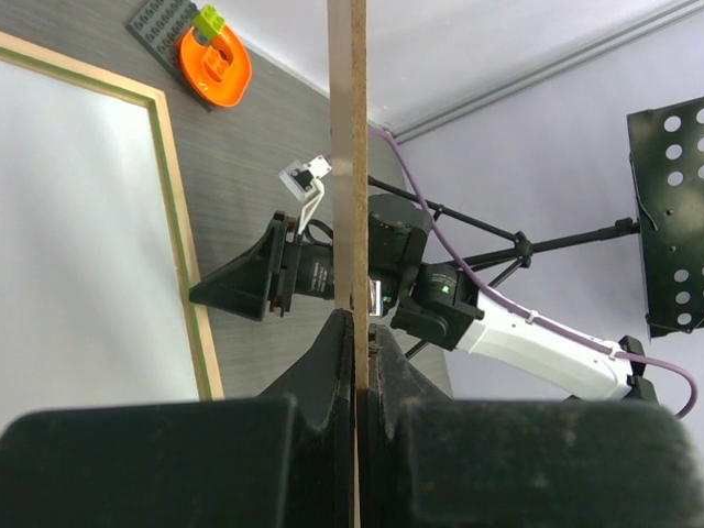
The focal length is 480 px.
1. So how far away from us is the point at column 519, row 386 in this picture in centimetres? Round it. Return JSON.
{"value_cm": 100}
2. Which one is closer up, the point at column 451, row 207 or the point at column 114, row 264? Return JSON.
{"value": "point at column 114, row 264"}
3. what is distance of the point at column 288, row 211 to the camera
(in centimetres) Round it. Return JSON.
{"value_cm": 71}
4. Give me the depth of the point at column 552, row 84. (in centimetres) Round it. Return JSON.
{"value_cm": 101}
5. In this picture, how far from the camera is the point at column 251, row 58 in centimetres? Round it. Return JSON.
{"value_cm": 74}
